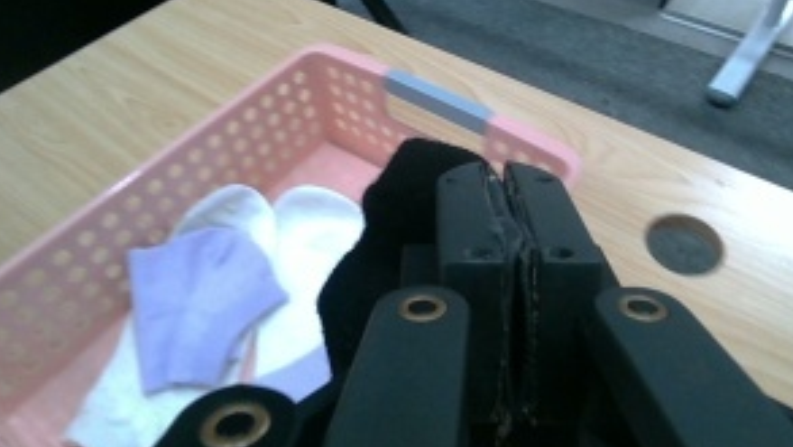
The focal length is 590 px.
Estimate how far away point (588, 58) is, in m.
1.545
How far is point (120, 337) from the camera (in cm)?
34.9
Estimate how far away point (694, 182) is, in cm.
41.7
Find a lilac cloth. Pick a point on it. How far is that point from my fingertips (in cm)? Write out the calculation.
Where the fingertips would meet: at (489, 212), depth ≈ 11.2 cm
Lilac cloth: at (207, 288), depth ≈ 35.1 cm
Forward = object depth - fingertip depth = 35.1 - 11.2 = 23.9 cm
Right of the fingertips ≈ -15.0 cm
Down from the fingertips ≈ 5.9 cm
Distance = √(forward² + right² + down²) = √(23.9² + (-15.0)² + 5.9²) = 28.8 cm
